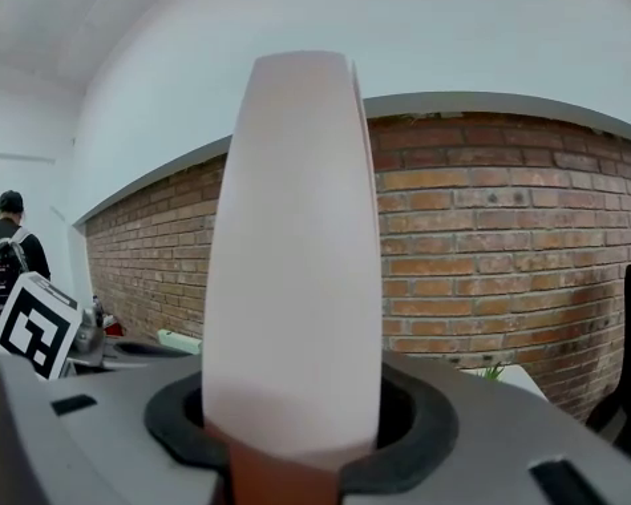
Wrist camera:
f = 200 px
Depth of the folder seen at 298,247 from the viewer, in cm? 6.5
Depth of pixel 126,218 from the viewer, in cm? 92.6
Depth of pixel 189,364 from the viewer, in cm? 7.2
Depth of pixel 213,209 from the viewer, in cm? 69.4
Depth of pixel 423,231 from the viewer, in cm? 49.7
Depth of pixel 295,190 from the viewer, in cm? 7.0
